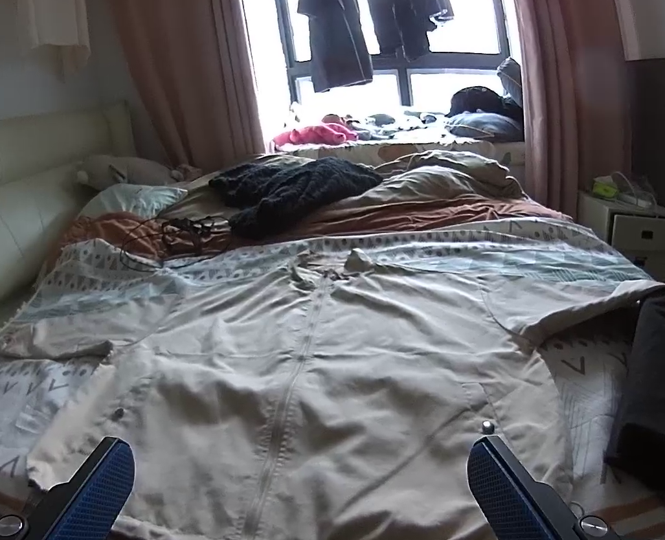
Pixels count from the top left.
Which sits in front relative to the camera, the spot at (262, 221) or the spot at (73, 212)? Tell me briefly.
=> The spot at (262, 221) is in front.
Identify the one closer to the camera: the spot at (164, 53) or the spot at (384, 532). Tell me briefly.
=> Pretty sure it's the spot at (384, 532).
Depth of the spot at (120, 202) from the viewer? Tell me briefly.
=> 1.27 m, roughly.
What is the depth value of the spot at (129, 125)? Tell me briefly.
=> 1.78 m.
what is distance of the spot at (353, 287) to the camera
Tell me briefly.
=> Close to 0.79 m.
